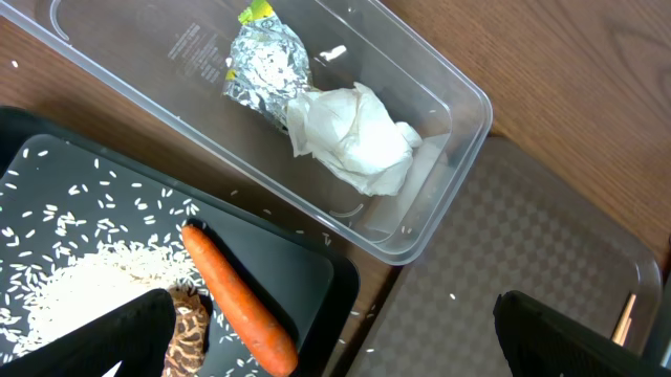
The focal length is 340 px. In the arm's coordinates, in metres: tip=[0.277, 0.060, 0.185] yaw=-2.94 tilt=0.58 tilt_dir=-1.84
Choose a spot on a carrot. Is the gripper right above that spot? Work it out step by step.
Carrot: pixel (266, 339)
Going straight down, the gripper lands at: (269, 241)
Offset right in the image ≈ -0.003 m
Offset up in the image ≈ -0.070 m
Image right, in the arm's axes = (cos(yaw), sin(yaw)) = (cos(-2.94), sin(-2.94)) = (-0.980, -0.200)
Image up, in the arm's axes = (-sin(yaw), cos(yaw)) = (0.200, -0.980)
Move = offset right × image right + offset up × image up = -0.003 × (-0.980, -0.200) + (-0.070) × (0.200, -0.980) = (-0.011, 0.069) m
New position = tip + move = (0.277, 0.060) + (-0.011, 0.069) = (0.266, 0.129) m
Distance to move = √((-0.011)² + 0.069²) = 0.070 m
Lined up (within 0.02 m)? 0.070 ≥ 0.02, so no
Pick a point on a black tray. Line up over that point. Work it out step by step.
Black tray: pixel (280, 262)
Going straight down, the gripper lands at: (269, 241)
Offset right in the image ≈ 0.009 m
Offset up in the image ≈ -0.017 m
Image right, in the arm's axes = (cos(yaw), sin(yaw)) = (cos(-2.94), sin(-2.94)) = (-0.980, -0.200)
Image up, in the arm's axes = (-sin(yaw), cos(yaw)) = (0.200, -0.980)
Move = offset right × image right + offset up × image up = 0.009 × (-0.980, -0.200) + (-0.017) × (0.200, -0.980) = (-0.012, 0.015) m
New position = tip + move = (0.277, 0.060) + (-0.012, 0.015) = (0.265, 0.075) m
Distance to move = √((-0.012)² + 0.015²) = 0.019 m
Lined up before the move (within 0.02 m)? 0.019 < 0.02, so yes
